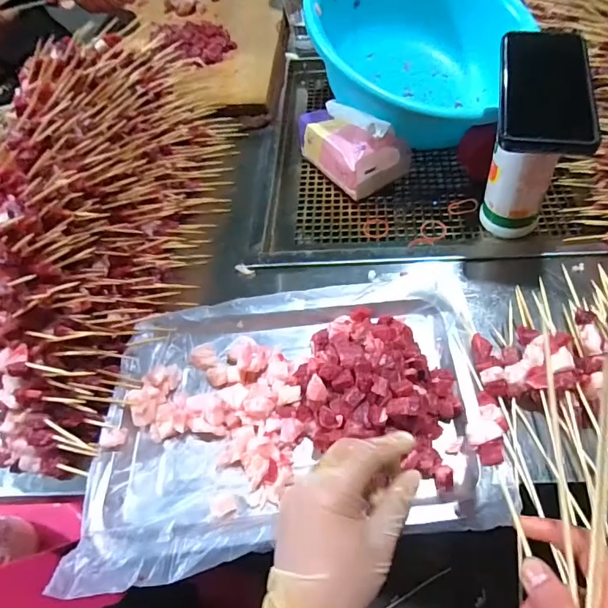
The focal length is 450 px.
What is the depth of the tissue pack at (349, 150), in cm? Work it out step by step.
Edge pixels: (311, 112), (392, 182)
Actual size ≈ 13.4 cm
Size in the image = √((392 − 311)² + (182 − 112)²) = 107 px
Distance = focal length × actual size ÷ size in the image = 450 × 13.4 ÷ 107 = 56.4 cm
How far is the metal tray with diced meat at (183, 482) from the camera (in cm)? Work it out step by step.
Edge pixels: (47, 584), (519, 503)
Actual size ≈ 39.6 cm
Size in the image = √((519 − 47)² + (584 − 503)²) = 479 px
Distance = focal length × actual size ÷ size in the image = 450 × 39.6 ÷ 479 = 37.2 cm
